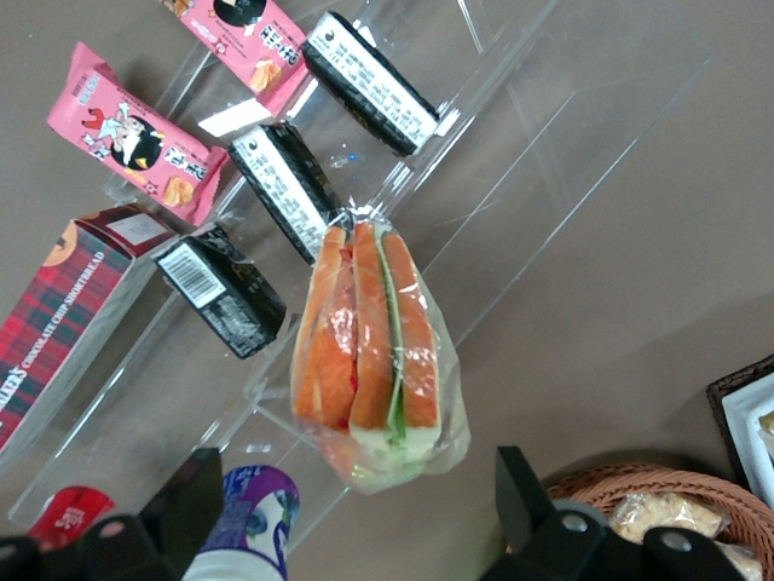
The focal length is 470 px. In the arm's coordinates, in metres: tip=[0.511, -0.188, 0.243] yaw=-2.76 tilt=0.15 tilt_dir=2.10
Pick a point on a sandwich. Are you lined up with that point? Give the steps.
Sandwich: at (369, 351)
Going straight down, the gripper lands at: (363, 446)
Gap right in the picture: about 0.003 m
Gap up in the picture: about 0.029 m
Picture right, in the arm's axes = (cos(yaw), sin(yaw)) = (cos(-2.76), sin(-2.76)) = (-0.928, -0.372)
Picture up, in the arm's axes = (-sin(yaw), cos(yaw)) = (0.372, -0.928)
Move = gap right * picture right + gap up * picture up = 0.003 * (-0.928, -0.372) + 0.029 * (0.372, -0.928) = (0.008, -0.028) m
Target = tip + move = (0.511, -0.188) + (0.008, -0.028) = (0.519, -0.216) m
Distance to move = sqrt(0.008^2 + (-0.028)^2) = 0.029 m
Lined up (within 0.02 m)? 0.029 >= 0.02, so no
